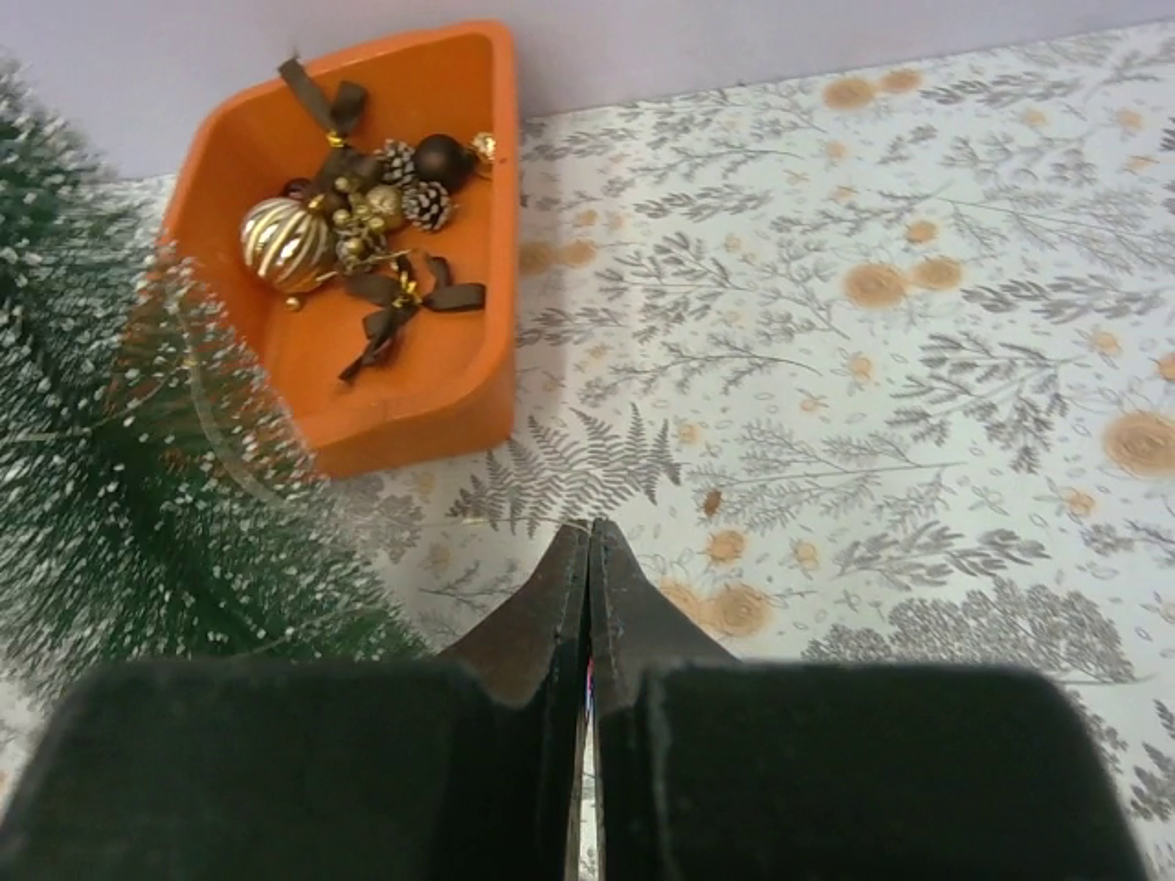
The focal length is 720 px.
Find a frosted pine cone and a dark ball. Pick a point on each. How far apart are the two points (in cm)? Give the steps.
Frosted pine cone: at (426, 200), depth ≈ 58.8 cm
Dark ball: at (443, 160), depth ≈ 60.1 cm
Offset across the image ≈ 4.0 cm
Depth offset = 60.1 − 58.8 = 1.3 cm
Straight-line distance = √(offset across the image² + depth offset²) = √(4.0² + 1.3²) = 4.2 cm
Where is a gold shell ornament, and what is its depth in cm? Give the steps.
Location: (287, 243)
Opposite edges: (264, 279), (310, 210)
Size in pixels = √((310 − 264)² + (279 − 210)²) = 83 px
True size ≈ 6.6 cm
Distance from the camera = focal length × true size / size in pixels = 720 × 6.6 / 83 = 57.3 cm
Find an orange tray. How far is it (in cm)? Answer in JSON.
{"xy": [437, 402], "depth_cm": 38.8}
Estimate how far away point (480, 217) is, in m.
0.606
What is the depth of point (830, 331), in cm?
47.3
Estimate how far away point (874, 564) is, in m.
0.393
